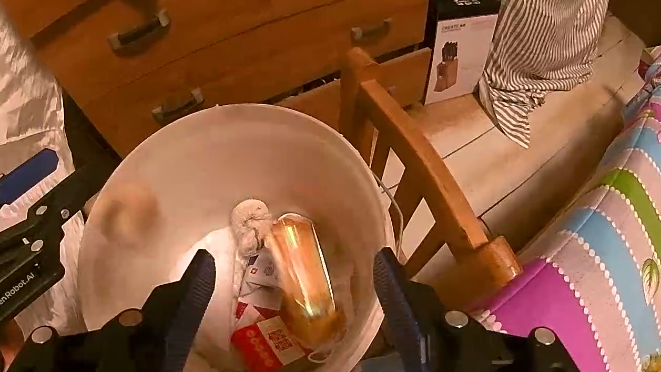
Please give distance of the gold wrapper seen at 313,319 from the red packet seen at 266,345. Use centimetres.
about 5.7 cm

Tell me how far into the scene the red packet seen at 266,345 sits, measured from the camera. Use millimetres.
about 284 mm

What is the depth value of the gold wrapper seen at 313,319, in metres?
about 0.311 m

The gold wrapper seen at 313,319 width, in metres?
about 0.052 m

